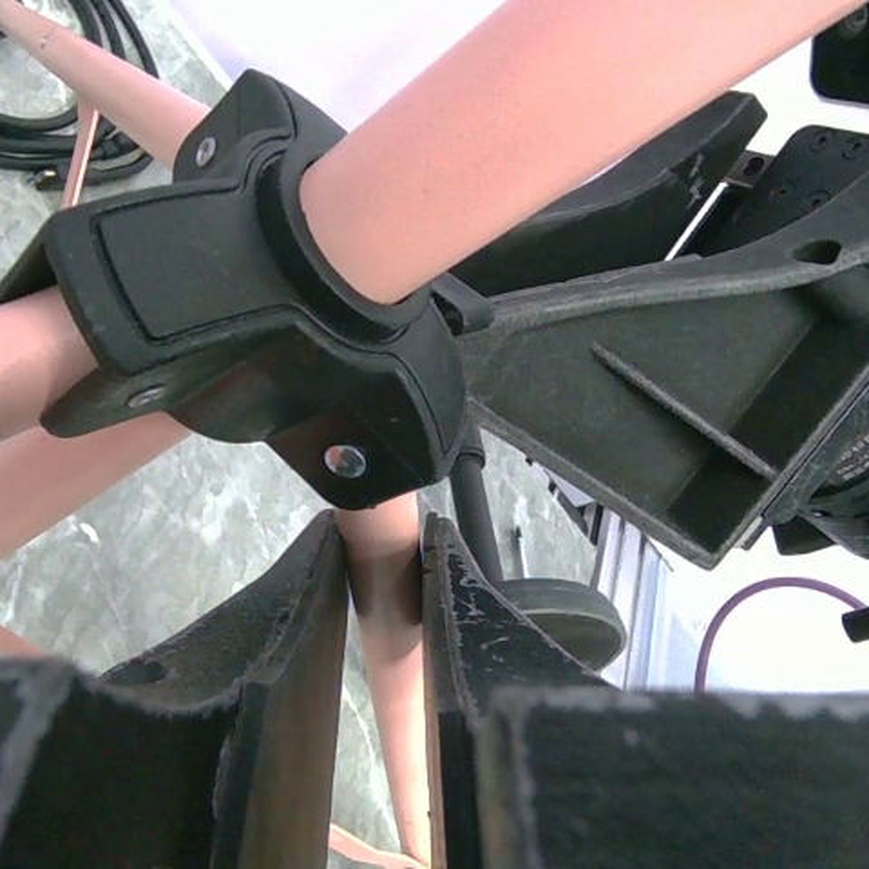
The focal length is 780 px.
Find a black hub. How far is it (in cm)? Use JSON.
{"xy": [268, 308], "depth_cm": 8.7}
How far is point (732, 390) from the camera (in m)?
0.155
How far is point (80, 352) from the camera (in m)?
0.083
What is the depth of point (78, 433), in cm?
9.0
